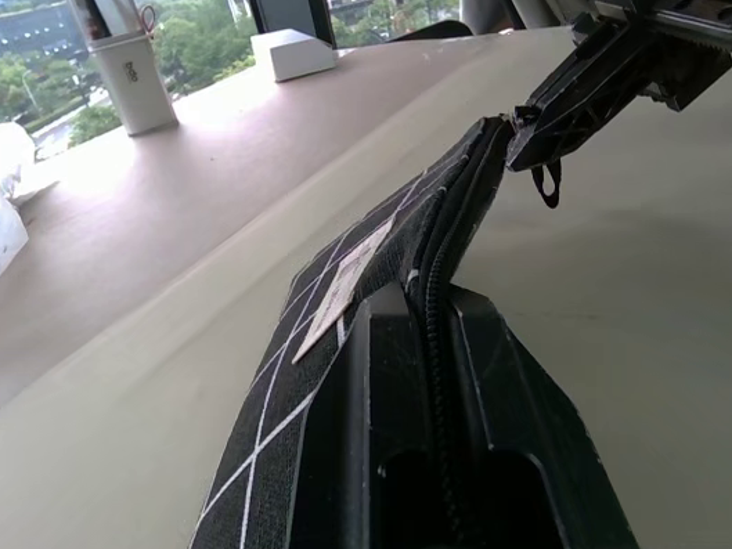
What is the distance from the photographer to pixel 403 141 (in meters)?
0.36

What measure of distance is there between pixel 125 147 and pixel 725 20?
1.685 ft

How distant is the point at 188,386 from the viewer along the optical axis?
0.20 meters

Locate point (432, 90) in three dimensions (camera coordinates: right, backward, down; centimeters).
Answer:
(5.5, -44.8, -15.2)

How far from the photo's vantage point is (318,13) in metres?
0.92

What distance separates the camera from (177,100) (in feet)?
2.15

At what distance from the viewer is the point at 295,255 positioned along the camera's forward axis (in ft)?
0.86

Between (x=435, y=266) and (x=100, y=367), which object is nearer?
(x=435, y=266)

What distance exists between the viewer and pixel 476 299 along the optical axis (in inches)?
3.25

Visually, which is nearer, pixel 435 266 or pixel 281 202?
pixel 435 266

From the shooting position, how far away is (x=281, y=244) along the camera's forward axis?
27.4 centimetres

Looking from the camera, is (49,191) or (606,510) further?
(49,191)

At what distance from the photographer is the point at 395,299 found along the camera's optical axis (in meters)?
0.08

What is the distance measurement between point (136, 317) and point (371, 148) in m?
0.19

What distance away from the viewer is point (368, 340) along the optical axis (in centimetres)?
7.2

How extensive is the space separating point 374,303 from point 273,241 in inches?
8.09

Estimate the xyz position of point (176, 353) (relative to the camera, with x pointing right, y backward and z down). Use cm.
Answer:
(-7.4, -21.5, 3.1)

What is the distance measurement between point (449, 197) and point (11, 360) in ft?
0.72

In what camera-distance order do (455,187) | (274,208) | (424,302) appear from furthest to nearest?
(274,208)
(455,187)
(424,302)

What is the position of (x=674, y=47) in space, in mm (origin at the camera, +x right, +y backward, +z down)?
(108, -187, -80)

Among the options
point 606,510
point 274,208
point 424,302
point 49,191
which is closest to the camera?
point 606,510

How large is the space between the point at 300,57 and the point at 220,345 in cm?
49.8
